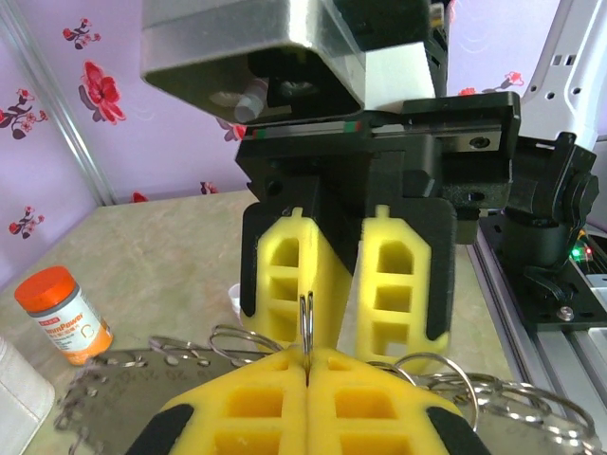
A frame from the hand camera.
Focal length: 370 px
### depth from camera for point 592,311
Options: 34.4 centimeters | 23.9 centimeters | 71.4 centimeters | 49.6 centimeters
34.4 centimeters

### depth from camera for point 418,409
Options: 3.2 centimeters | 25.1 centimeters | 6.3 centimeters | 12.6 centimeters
6.3 centimeters

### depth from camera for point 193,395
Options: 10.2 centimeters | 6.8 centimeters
6.8 centimeters

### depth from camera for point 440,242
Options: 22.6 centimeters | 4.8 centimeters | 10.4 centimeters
10.4 centimeters

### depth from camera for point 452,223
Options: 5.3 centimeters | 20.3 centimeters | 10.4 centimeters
10.4 centimeters

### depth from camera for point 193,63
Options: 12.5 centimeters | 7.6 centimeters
7.6 centimeters

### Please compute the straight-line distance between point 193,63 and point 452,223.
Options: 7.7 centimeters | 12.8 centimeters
7.7 centimeters

